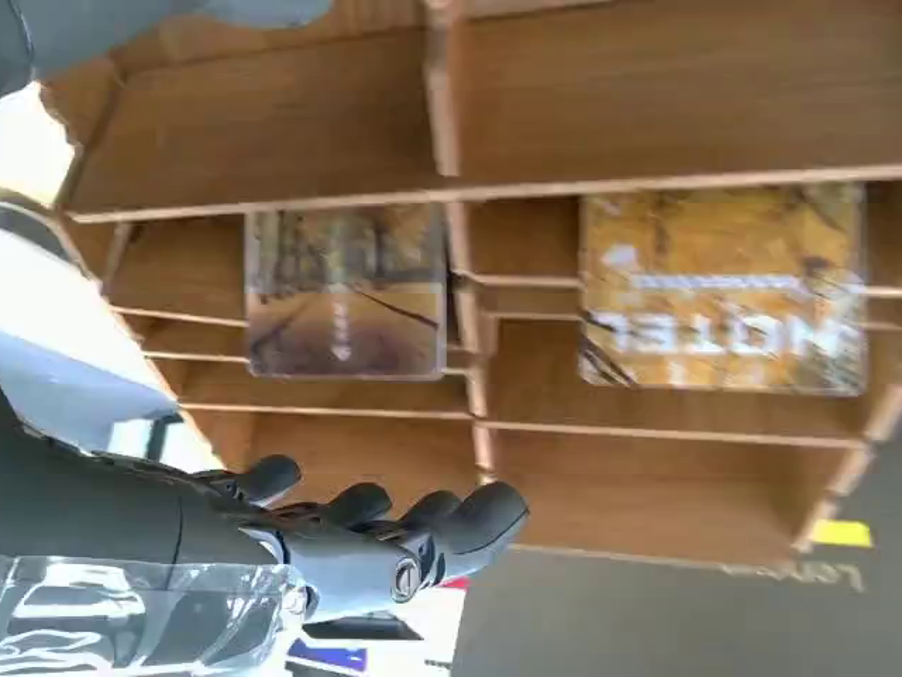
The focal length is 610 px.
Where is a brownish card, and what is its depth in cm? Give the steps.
Location: (344, 288)
Edges: (244, 291), (447, 291)
Apparent span = 447 - 244 = 203 px
True span: about 5.7 cm
Depth = focal length * true span / apparent span = 610 * 5.7 / 203 = 17.1 cm
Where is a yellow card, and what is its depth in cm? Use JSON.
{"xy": [722, 288], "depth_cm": 13.4}
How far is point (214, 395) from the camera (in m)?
0.21
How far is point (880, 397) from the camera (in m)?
0.15
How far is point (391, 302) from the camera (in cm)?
16.1
